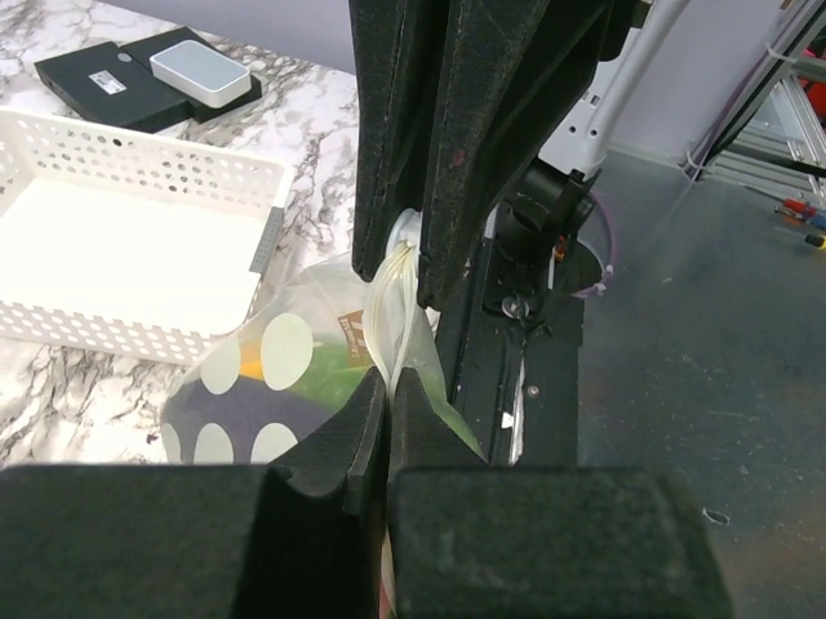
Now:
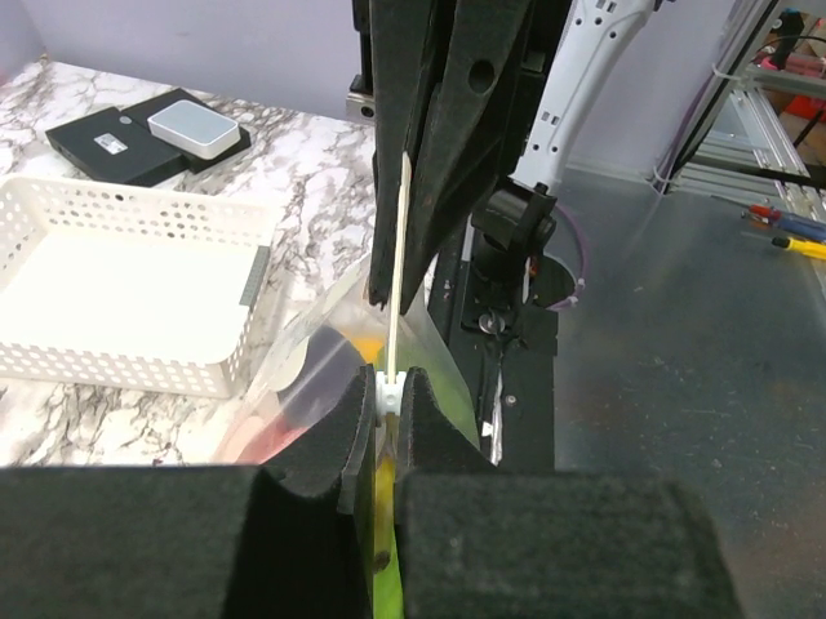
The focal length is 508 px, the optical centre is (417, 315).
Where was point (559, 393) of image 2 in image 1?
[583, 387]
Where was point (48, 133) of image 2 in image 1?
[37, 65]
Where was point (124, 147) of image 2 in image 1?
[122, 88]
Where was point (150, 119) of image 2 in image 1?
[152, 58]
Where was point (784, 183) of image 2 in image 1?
[817, 178]
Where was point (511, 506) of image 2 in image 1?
on the gripper
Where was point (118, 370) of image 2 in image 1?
[111, 335]
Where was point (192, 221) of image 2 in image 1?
[197, 174]
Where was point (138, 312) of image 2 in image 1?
[134, 272]
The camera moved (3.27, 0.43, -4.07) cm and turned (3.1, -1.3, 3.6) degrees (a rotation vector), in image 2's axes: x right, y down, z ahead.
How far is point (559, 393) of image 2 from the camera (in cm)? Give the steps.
In image 1: (583, 387)
Lens distortion: small
Corrected for the turn = (583, 387) rotated by (-3.1, 1.3, -3.6) degrees = (603, 405)
Parallax in x = 603 - 559 = 44 px
Pixels from centre = 603 - 417 = 186 px
Depth = (focal length * move right - pixels from centre * move ahead) / parallax = (508 * 3.27 - 186 * (-4.07)) / 44 = (1661.16 - (-757.02)) / 44 = 2418.18 / 44 = 55.0 cm
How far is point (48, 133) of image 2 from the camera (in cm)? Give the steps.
In image 1: (37, 65)
Lens distortion: small
Corrected for the turn = (37, 65) rotated by (-3.1, 1.3, -3.6) degrees = (50, 125)
Parallax in y = 125 - 133 = -8 px, too small to triangulate
Depth ≈ 67.1 cm
